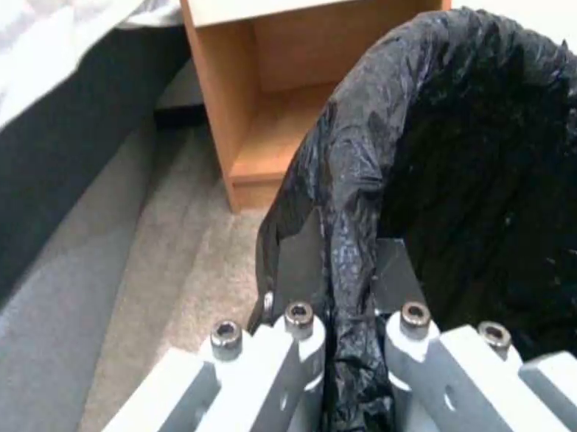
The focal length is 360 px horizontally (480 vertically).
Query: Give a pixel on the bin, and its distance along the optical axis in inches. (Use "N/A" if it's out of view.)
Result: x=513, y=185, 8 inches
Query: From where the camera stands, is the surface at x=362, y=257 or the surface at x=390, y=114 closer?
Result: The surface at x=362, y=257.
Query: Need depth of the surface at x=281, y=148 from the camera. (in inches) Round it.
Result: 28 inches.
